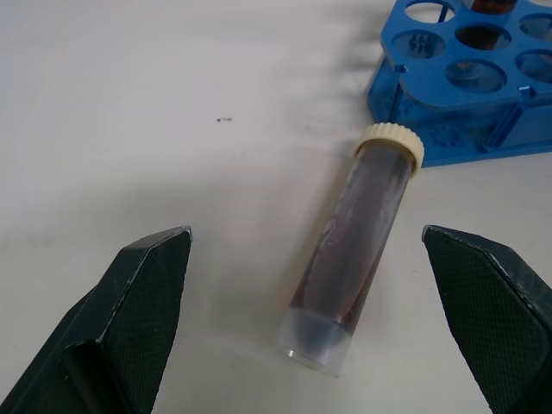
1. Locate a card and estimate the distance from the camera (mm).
I don't see the card anywhere in the frame.
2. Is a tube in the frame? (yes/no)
Yes.
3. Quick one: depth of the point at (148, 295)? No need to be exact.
72 mm.
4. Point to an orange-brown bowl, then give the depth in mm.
I don't see any orange-brown bowl in this image.
